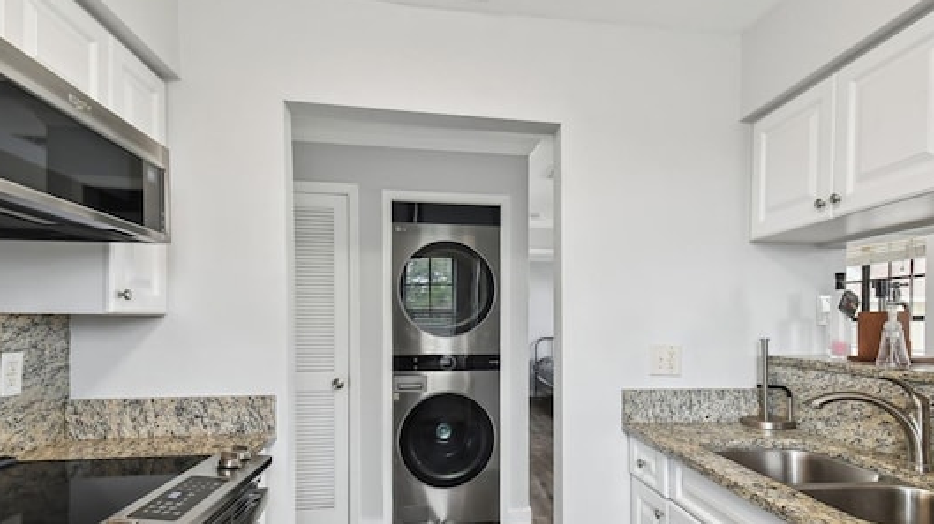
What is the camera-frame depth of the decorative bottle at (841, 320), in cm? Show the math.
Edges: (844, 273), (835, 357)
True size parallel to the image plane ≈ 34.0 cm
Size in the image = √((844 − 835)² + (357 − 273)²) = 84 px
Focal length ≈ 520 px
Depth = focal length × true size ÷ size in the image = 520 × 34.0 ÷ 84 = 210.5 cm
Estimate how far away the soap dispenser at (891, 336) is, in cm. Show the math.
Edges: (893, 303), (893, 369)
True size parallel to the image plane ≈ 21.3 cm
Size in the image = 369 − 303 = 66 px
Depth = focal length × true size ÷ size in the image = 520 × 21.3 ÷ 66 = 167.8 cm
